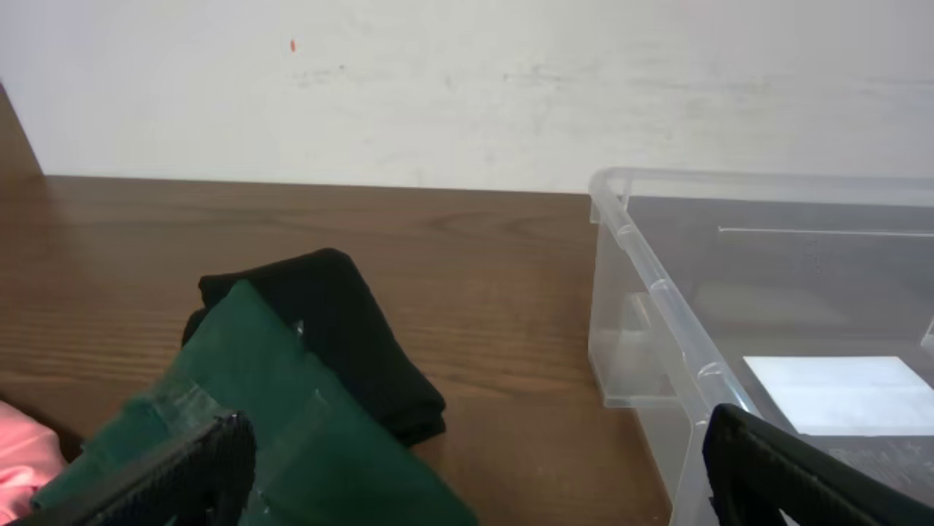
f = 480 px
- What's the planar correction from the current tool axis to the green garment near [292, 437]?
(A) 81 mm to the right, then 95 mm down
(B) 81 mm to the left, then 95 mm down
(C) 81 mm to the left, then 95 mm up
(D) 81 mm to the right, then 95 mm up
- (B) 81 mm to the left, then 95 mm down
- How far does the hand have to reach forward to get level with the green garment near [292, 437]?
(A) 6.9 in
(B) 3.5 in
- (B) 3.5 in
